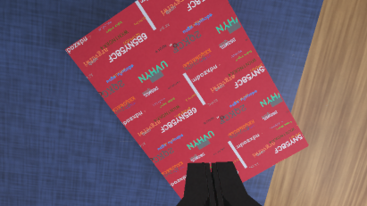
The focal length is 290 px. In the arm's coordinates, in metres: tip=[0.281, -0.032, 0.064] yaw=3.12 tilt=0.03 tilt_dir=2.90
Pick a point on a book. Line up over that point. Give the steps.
Book: at (189, 80)
Where the gripper would land: (194, 97)
Error right in the image ≈ -0.004 m
Error up in the image ≈ 0.016 m
Image right, in the arm's axes = (cos(yaw), sin(yaw)) = (cos(3.12), sin(3.12)) = (-1.000, 0.022)
Image up, in the arm's axes = (-sin(yaw), cos(yaw)) = (-0.022, -1.000)
Move = error right × image right + error up × image up = -0.004 × (-1.000, 0.022) + 0.016 × (-0.022, -1.000) = (0.004, -0.016) m
New position = tip + move = (0.281, -0.032) + (0.004, -0.016) = (0.285, -0.048) m
Distance to move = √(0.004² + (-0.016)²) = 0.016 m
Lined up already (within 0.02 m)? 0.016 < 0.02, so yes
